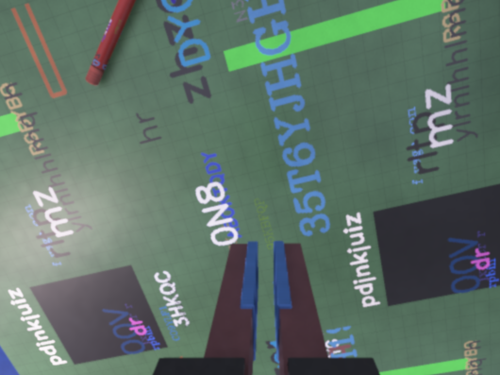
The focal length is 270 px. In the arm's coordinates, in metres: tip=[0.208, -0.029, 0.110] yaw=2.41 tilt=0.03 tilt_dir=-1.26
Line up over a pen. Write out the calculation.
Pen: at (119, 19)
Going straight down, the gripper lands at: (268, 202)
Gap right in the picture ≈ -0.098 m
Gap up in the picture ≈ 0.131 m
Picture right, in the arm's axes = (cos(yaw), sin(yaw)) = (cos(2.41), sin(2.41)) = (-0.744, 0.668)
Picture up, in the arm's axes = (-sin(yaw), cos(yaw)) = (-0.668, -0.744)
Move = gap right × picture right + gap up × picture up = -0.098 × (-0.744, 0.668) + 0.131 × (-0.668, -0.744) = (-0.015, -0.163) m
Goal = tip + move = (0.208, -0.029) + (-0.015, -0.163) = (0.193, -0.192) m
Length of the move = √((-0.015)² + (-0.163)²) = 0.164 m
Lined up to begin with (within 0.02 m)? 0.164 ≥ 0.02, so no
